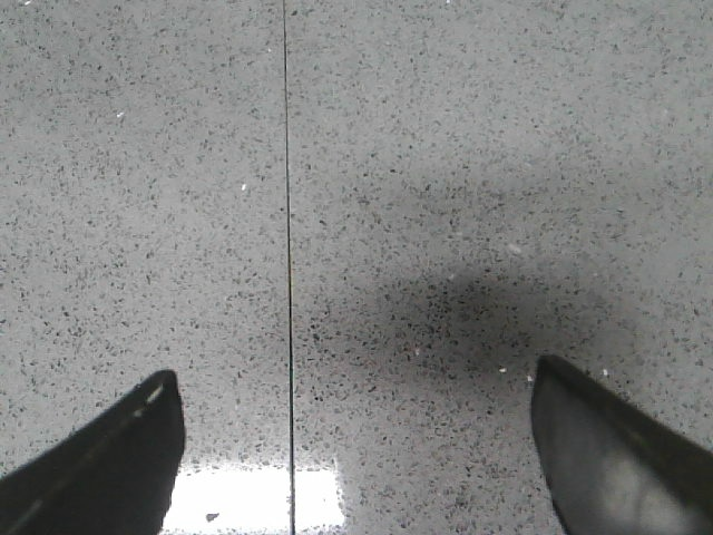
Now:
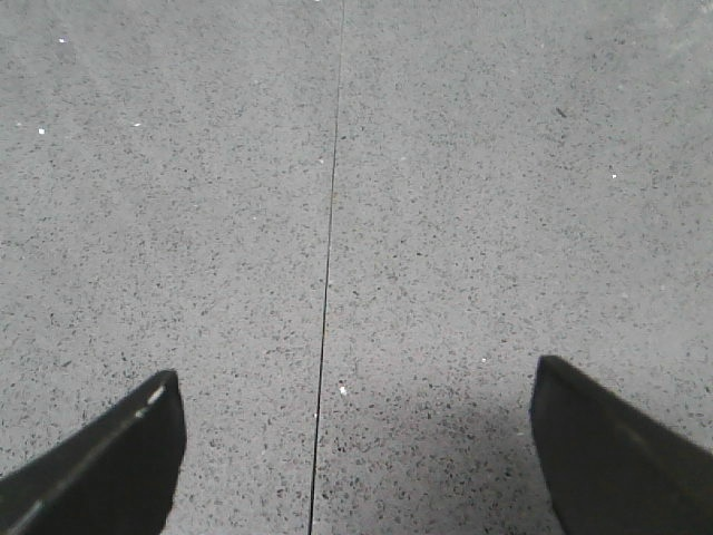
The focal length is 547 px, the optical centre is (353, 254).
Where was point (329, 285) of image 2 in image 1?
[291, 215]
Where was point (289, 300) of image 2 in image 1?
[246, 235]
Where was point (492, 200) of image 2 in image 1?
[477, 95]
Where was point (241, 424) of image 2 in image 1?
[208, 379]
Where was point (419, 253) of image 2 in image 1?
[393, 170]
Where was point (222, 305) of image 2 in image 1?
[169, 246]
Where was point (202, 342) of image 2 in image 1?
[152, 291]
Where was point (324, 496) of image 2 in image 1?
[304, 447]
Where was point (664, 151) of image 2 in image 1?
[678, 22]
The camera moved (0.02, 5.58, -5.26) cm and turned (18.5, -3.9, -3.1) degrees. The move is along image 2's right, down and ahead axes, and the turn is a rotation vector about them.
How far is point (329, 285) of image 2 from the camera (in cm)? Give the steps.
Same point in image 1: (291, 215)
Lens distortion: small
Without the rotation = (291, 215) rotated by (-18.5, 3.9, 3.1) degrees = (325, 392)
Disparity in y = 392 − 285 = 107 px
Pixels from centre = 392 − 254 = 138 px
Depth = (focal length × move down − pixels from centre × move ahead) / disparity = (547 × 5.58 − 138 × (-5.26)) / 107 = (3052.26 − (-725.88)) / 107 = 3778.14 / 107 = 35.3 cm
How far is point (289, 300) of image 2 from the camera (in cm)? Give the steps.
Same point in image 1: (246, 235)
Lens distortion: small
Without the rotation = (246, 235) rotated by (-18.5, 3.9, 3.1) degrees = (277, 410)
Disparity in y = 410 − 300 = 110 px
Pixels from centre = 410 − 254 = 156 px
Depth = (focal length × move down − pixels from centre × move ahead) / disparity = (547 × 5.58 − 156 × (-5.26)) / 110 = (3052.26 − (-820.56)) / 110 = 3872.82 / 110 = 35.2 cm
